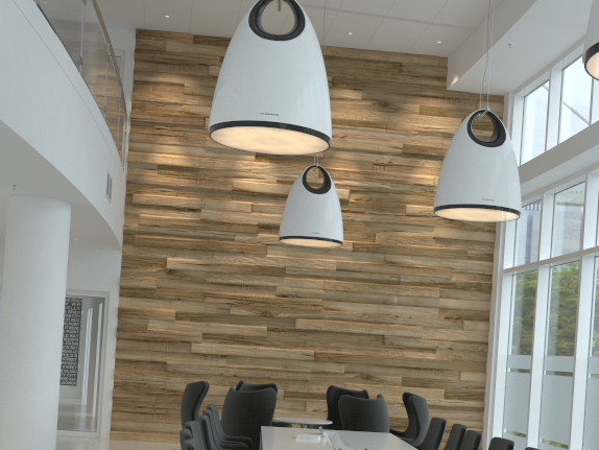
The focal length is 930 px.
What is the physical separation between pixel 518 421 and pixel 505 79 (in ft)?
17.8

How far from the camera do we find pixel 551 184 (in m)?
13.5

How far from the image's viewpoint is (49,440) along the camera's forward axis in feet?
33.2

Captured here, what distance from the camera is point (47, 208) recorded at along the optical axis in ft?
33.8

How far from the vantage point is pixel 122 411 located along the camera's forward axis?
1506cm

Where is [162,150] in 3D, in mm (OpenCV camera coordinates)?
(-2227, -1179, 15658)

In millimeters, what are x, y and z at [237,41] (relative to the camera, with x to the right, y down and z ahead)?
(-418, -1246, 6665)

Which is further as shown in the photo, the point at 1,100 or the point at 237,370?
the point at 237,370

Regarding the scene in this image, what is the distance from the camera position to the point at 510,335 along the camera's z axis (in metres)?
14.9

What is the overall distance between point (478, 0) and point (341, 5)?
2.01m

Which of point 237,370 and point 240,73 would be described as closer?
point 240,73

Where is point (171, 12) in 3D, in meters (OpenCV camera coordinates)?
(-1.94, -3.22, 15.01)

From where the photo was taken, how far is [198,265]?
15375mm

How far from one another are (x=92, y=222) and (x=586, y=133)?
6339 millimetres

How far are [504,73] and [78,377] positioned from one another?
8379mm

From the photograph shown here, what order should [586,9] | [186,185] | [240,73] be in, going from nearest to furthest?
1. [240,73]
2. [586,9]
3. [186,185]

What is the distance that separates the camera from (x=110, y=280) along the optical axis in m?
15.4

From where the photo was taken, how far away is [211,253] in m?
15.4

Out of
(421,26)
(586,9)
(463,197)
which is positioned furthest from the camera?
(421,26)

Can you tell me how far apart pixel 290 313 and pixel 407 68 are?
4.53 meters

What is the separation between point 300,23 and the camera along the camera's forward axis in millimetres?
6738

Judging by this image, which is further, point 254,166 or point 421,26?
point 254,166

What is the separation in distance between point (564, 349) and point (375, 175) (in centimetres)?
456
